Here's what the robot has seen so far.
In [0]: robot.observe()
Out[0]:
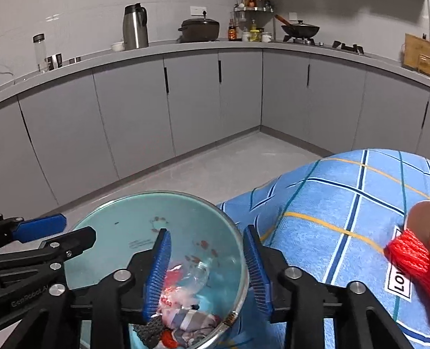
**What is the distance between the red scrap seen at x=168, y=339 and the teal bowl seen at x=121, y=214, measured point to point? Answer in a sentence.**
The distance separating the red scrap seen at x=168, y=339 and the teal bowl seen at x=121, y=214 is roughly 20.5 centimeters.

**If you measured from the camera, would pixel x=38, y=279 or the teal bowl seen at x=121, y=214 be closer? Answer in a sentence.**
Between pixel x=38, y=279 and the teal bowl seen at x=121, y=214, the lens is nearest to pixel x=38, y=279.

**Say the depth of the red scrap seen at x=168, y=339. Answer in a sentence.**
The picture puts the red scrap seen at x=168, y=339 at a depth of 26.5 centimeters.

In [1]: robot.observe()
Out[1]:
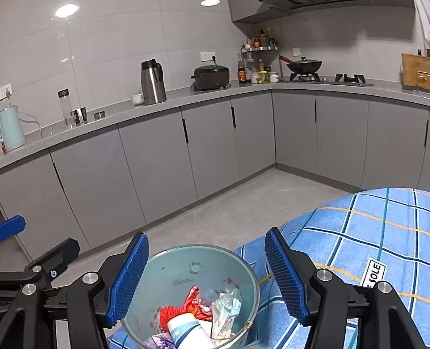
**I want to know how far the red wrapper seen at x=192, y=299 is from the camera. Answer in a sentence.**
The depth of the red wrapper seen at x=192, y=299 is 38.3 centimeters.

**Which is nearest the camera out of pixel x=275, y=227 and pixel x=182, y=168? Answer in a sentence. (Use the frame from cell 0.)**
Of pixel x=275, y=227 and pixel x=182, y=168, nearest the camera position is pixel x=275, y=227.

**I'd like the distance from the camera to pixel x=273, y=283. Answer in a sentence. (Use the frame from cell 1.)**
From where the picture was taken, pixel x=273, y=283 is about 29.3 centimeters away.

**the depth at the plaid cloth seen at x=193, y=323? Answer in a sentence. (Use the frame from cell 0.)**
The camera is separated from the plaid cloth seen at x=193, y=323 by 26.1 centimeters.

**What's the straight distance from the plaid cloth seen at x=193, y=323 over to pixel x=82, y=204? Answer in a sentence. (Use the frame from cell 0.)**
Taking depth into account, the plaid cloth seen at x=193, y=323 and pixel x=82, y=204 are 112.5 centimeters apart.

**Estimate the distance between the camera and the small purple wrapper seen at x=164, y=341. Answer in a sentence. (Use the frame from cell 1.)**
The camera sees the small purple wrapper seen at x=164, y=341 at a depth of 31.1 centimeters.

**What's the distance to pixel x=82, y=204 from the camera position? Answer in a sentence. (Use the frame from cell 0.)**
Judging by eye, pixel x=82, y=204 is 111.4 centimeters from the camera.

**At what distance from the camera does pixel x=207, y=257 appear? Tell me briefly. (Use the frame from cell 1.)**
The depth of pixel x=207, y=257 is 39.6 centimeters.

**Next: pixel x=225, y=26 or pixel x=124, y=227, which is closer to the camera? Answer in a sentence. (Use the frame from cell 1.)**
Out of pixel x=225, y=26 and pixel x=124, y=227, closest to the camera is pixel x=124, y=227.

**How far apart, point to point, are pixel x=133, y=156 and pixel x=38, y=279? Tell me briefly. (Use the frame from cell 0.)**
The distance of pixel x=133, y=156 from pixel x=38, y=279 is about 121.1 centimeters.

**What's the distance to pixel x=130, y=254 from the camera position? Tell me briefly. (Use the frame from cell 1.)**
Along the camera's viewing axis, pixel x=130, y=254 is 9.7 centimeters out.

